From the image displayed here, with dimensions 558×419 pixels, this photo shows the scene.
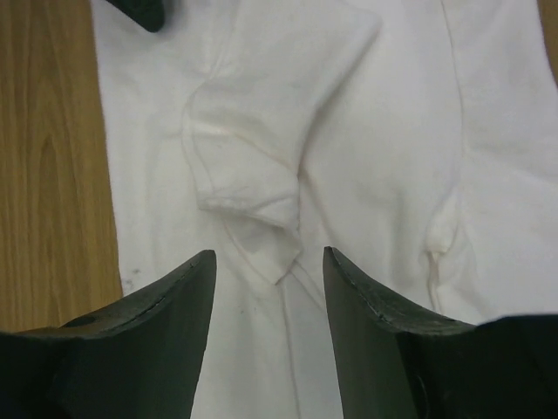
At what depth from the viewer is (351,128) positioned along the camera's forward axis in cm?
20.1

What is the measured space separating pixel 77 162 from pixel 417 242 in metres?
0.231

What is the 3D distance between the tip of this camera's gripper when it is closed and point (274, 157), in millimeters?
75

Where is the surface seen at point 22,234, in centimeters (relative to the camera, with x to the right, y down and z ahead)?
(-18.7, 1.6, 24.6)

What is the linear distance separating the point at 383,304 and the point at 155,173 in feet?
0.596

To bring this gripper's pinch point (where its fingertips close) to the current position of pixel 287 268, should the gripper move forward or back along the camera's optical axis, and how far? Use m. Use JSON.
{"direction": "forward", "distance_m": 0.056}

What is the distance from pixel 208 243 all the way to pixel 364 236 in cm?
9.5

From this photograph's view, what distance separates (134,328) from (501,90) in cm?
21.6

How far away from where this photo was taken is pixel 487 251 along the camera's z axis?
18.5 centimetres

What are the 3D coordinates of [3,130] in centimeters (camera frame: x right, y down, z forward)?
(-20.7, -6.1, 25.3)

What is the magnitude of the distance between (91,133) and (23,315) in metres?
0.137

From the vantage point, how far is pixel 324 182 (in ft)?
0.661

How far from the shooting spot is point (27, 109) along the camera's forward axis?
251 mm

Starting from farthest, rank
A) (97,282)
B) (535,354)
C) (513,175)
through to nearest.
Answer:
1. (97,282)
2. (513,175)
3. (535,354)

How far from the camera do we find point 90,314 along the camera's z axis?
0.081 metres

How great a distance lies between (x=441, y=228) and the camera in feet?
0.604

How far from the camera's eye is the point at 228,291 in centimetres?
21.3

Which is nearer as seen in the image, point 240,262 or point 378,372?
point 378,372

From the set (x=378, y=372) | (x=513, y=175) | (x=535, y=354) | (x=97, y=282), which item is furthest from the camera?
(x=97, y=282)

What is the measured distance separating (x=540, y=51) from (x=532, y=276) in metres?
0.126

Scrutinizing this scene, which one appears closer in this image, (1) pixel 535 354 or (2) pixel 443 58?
(1) pixel 535 354

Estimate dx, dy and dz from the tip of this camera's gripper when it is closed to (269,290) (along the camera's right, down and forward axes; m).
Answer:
(-0.001, 0.028, 0.059)

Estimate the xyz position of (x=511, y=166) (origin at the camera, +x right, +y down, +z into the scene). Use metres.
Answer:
(0.127, -0.025, 0.188)

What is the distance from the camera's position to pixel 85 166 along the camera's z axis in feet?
0.791

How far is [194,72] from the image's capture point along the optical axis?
222 millimetres

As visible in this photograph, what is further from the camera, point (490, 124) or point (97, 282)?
point (97, 282)

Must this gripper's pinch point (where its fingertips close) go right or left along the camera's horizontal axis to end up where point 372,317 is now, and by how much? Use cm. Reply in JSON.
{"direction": "right", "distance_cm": 2.5}
